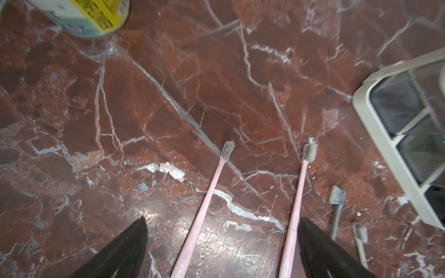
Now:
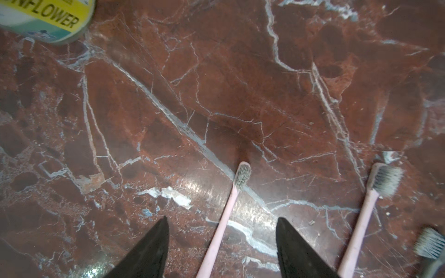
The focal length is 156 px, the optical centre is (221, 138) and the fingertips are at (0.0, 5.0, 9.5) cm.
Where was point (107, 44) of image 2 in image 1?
[130, 47]
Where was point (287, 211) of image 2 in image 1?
[256, 179]
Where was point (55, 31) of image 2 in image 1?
[90, 29]
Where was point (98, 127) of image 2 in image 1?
[107, 109]
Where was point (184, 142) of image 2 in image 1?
[184, 125]
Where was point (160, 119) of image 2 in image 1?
[166, 106]
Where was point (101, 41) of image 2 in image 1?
[125, 44]
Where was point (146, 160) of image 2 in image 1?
[149, 139]
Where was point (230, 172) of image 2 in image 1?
[218, 149]
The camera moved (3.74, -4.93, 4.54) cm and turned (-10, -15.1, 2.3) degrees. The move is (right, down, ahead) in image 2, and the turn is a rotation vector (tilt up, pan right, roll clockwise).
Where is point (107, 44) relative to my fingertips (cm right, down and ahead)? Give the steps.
Match in image 1: (130, 47)
Lens distortion: small
With the camera's turn undone = (130, 47) rotated by (10, 15.1, -2.3) degrees = (168, 23)
Shift in x = 168 - 107 = 61 px
Pixels from centre = 168 - 221 = -53 px
Depth = (focal length · move right - pixels from centre · move ahead) / shift = (156 · 3.74 - (-53) · 4.54) / 61 = (583.44 - (-240.62)) / 61 = 824.06 / 61 = 13.5 cm
Right of the camera ≈ -9.9 cm
Down from the camera ≈ -7.6 cm
Offset = (right, down, depth) - fingertips = (-9.9, -7.6, 13.5) - (0.0, 5.0, 9.5) = (-9.9, -12.6, 4.0) cm
Is that point where the fingertips would close? no
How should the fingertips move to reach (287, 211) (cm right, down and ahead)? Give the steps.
Match in image 1: (256, 179)
Lens distortion: small
With the camera's turn undone = (256, 179) rotated by (10, 15.1, -2.3) degrees = (302, 151)
Shift in y = 151 - 211 = -60 px
Pixels from centre = 151 - 138 = 13 px
Depth = (focal length · move down - pixels from centre · move ahead) / shift = (156 · (-4.93) - 13 · 4.54) / (-60) = (-769.08 - 59.02) / (-60) = -828.1 / (-60) = 13.8 cm
Right of the camera ≈ 5.8 cm
Down from the camera ≈ 6.1 cm
Offset = (right, down, depth) - fingertips = (5.8, 6.1, 13.8) - (0.0, 5.0, 9.5) = (5.8, 1.1, 4.3) cm
Is that point where the fingertips would close? no
